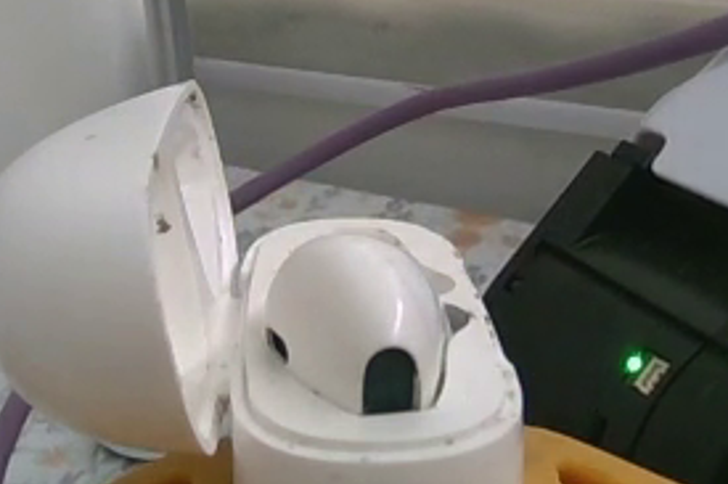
| estimated width of the white earbud near 356,326 (mm) | 13 |
| the lid observed depth (mm) | 70 |
